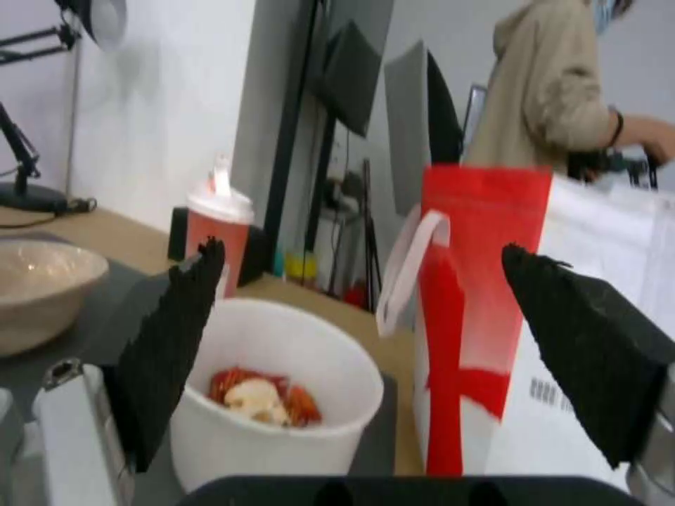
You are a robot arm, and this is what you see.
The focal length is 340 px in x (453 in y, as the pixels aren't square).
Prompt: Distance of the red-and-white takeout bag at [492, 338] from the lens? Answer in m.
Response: 0.271 meters

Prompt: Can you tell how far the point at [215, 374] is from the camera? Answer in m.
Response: 0.427 meters

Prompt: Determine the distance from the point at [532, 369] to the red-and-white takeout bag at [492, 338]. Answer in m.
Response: 0.032 meters

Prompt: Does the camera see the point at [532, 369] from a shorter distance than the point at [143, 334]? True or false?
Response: false

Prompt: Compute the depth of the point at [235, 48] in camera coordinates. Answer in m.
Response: 0.901 meters

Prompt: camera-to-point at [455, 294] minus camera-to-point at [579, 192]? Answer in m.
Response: 0.057 meters

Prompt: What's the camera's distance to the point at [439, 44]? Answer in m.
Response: 2.838 meters

